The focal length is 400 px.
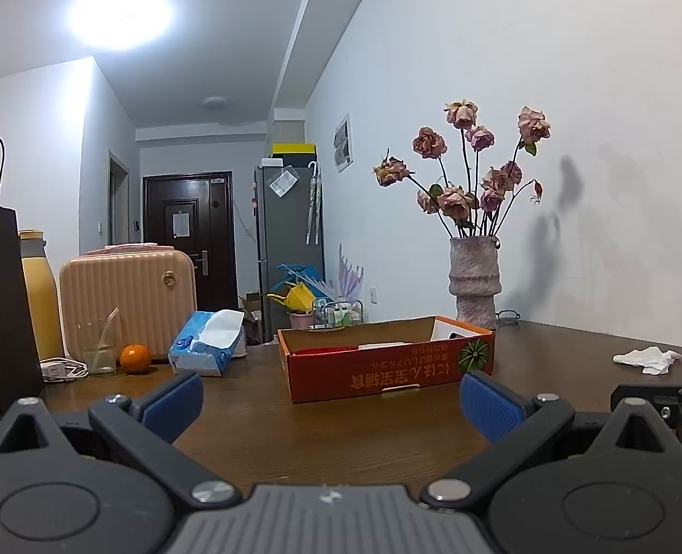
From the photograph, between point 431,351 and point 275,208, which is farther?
point 275,208

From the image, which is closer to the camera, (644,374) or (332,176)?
(644,374)

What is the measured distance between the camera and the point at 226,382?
0.66 m

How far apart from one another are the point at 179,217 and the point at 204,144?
1.00 metres

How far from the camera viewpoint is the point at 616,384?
0.48 metres

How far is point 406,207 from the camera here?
186.8 cm

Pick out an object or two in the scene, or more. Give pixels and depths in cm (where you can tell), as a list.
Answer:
- blue tissue pack (207,343): 69.2 cm
- glass cup (95,346)
- brown table (366,433): 44.0 cm
- red box (391,367): 57.1 cm

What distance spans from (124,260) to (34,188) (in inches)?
101.55

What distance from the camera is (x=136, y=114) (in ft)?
12.78

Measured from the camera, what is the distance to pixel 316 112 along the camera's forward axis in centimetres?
351.2

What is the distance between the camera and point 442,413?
1.570 ft

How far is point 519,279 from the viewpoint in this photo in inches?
43.76

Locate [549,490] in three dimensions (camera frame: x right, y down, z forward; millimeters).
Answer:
(35, 36, 54)

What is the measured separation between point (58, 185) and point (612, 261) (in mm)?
3284

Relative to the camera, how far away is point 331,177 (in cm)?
309.1

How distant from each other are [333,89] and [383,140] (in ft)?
3.77

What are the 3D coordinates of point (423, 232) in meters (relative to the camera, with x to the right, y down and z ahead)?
(0.355, -0.194, 1.720)

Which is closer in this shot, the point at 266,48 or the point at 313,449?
the point at 313,449
